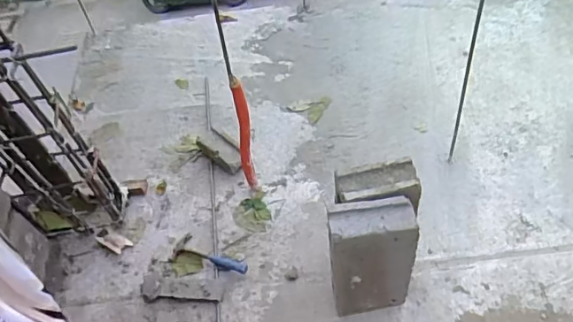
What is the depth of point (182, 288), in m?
1.468
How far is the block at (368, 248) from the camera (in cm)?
126.7
